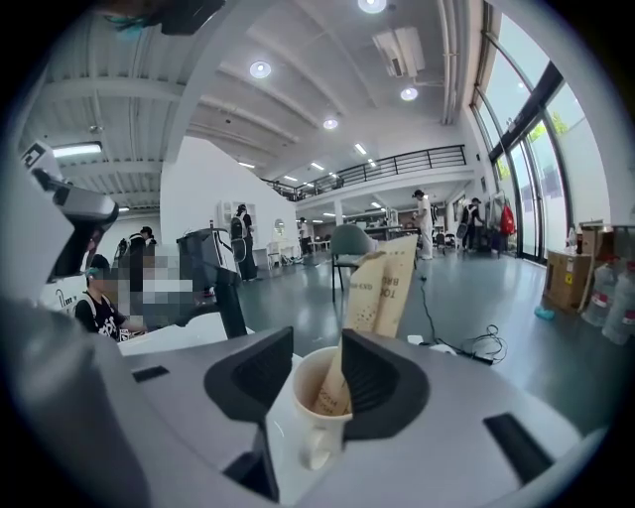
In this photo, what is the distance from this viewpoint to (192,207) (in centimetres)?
266.6

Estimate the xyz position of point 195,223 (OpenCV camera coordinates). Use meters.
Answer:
(-2.750, -0.710, 2.726)

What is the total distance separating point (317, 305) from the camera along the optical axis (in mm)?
1549

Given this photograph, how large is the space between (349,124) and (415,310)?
7.56 meters

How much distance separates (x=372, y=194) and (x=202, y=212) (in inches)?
234.79

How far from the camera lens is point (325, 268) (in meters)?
3.39

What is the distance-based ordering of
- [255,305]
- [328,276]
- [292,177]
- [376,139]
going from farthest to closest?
1. [292,177]
2. [376,139]
3. [328,276]
4. [255,305]

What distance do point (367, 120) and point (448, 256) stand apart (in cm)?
616.7

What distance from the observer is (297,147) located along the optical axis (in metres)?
6.93

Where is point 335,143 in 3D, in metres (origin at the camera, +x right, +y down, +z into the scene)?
(0.752, -5.299, 6.058)

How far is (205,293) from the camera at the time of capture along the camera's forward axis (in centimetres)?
205.1

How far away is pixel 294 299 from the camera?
70.47 inches

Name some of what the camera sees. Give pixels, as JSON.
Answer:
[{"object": "paper-wrapped toothbrush", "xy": [382, 282]}, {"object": "white cup", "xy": [316, 422]}]

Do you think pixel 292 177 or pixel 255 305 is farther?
pixel 292 177

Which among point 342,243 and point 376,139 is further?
point 376,139

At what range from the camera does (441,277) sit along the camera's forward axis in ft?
6.01

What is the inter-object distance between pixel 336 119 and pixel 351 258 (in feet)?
23.50

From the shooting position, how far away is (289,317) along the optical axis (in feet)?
4.43
